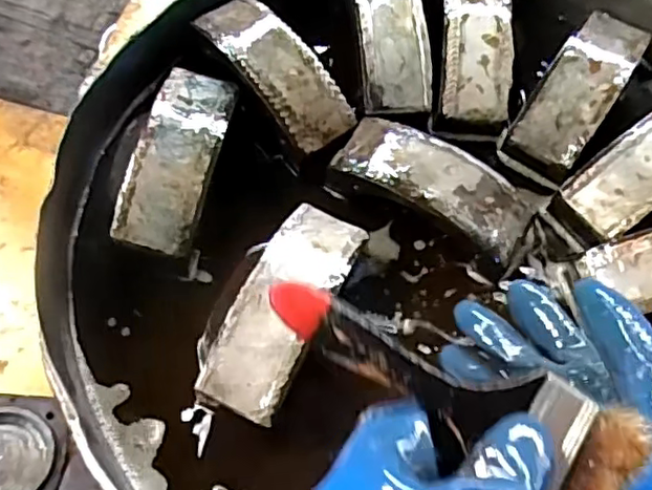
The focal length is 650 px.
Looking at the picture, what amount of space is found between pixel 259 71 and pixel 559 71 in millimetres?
252

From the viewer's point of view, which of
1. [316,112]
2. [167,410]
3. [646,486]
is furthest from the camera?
[316,112]

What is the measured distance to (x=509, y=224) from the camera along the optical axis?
1.655 ft

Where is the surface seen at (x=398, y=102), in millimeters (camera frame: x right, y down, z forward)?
(62, -121, 555)

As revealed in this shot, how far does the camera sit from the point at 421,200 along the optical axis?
1.637 ft

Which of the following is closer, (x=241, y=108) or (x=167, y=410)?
(x=167, y=410)

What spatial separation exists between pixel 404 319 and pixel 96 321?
238mm

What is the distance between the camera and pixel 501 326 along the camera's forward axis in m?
0.45

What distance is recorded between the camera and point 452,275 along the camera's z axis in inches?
20.85

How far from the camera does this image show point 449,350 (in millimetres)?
464

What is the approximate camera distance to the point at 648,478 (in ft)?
1.06

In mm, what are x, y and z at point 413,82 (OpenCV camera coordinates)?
(74, -138, 553)

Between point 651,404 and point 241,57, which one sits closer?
point 651,404

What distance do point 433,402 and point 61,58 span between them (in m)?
0.99

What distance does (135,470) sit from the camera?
458 mm

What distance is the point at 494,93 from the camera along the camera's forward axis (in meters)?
0.56

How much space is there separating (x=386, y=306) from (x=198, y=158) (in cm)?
18.4

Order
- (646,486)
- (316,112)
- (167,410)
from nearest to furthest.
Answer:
(646,486)
(167,410)
(316,112)

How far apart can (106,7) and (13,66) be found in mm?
187

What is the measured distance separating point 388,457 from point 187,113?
12.59 inches

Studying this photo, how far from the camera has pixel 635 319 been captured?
355mm

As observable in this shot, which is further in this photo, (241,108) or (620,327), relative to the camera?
(241,108)

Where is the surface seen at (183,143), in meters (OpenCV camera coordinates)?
(-0.108, -0.077, 0.497)
